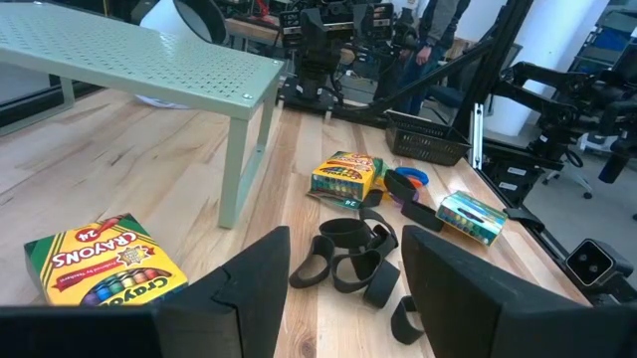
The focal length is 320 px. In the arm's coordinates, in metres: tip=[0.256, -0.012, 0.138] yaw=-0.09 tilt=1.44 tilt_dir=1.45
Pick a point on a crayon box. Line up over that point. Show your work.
Crayon box: at (98, 265)
Going straight down, the gripper lands: below the picture
Error right in the picture ≈ -0.144 m
Error up in the picture ≈ 0.085 m
Picture right, in the arm's axes = (cos(yaw), sin(yaw)) = (cos(-0.09), sin(-0.09)) = (0.996, -0.090)
Picture up, in the arm's axes = (-sin(yaw), cos(yaw)) = (0.090, 0.996)
Move = error right * picture right + error up * picture up = -0.144 * (0.996, -0.090) + 0.085 * (0.090, 0.996) = (-0.136, 0.098) m
Goal = tip + move = (0.256, -0.012) + (-0.136, 0.098) = (0.120, 0.086) m
Distance to move = sqrt((-0.136)^2 + 0.098^2) = 0.168 m
Lined up before moving (within 0.02 m)? 0.168 >= 0.02, so no
